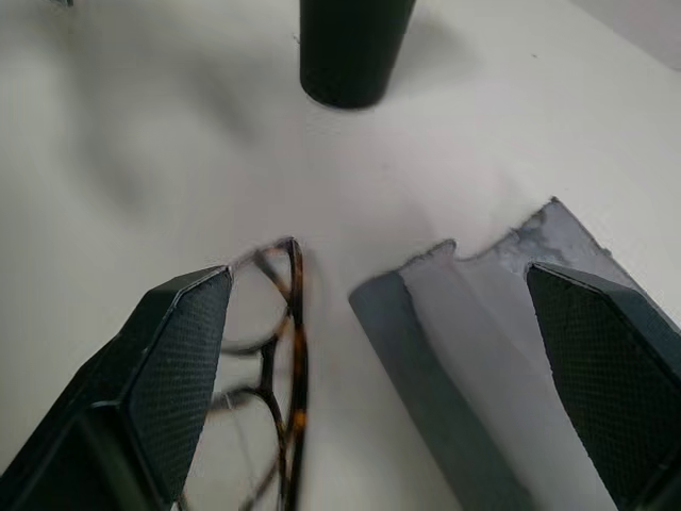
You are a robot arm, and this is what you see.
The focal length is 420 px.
<question>Please give distance of the surface at (144,308) from the surface at (505,252).</question>
<answer>19.2 centimetres</answer>
<question>What distance is the surface at (265,353) from the camera at?</question>
<answer>18.1 centimetres</answer>
<question>What's the distance from my viewpoint to the surface at (624,418)?</question>
<answer>6.6 centimetres</answer>
<question>What's the range from the camera to the surface at (505,252)?</question>
<answer>21.9 centimetres</answer>
<question>the depth at the surface at (292,383)?</question>
<answer>17.6 centimetres</answer>
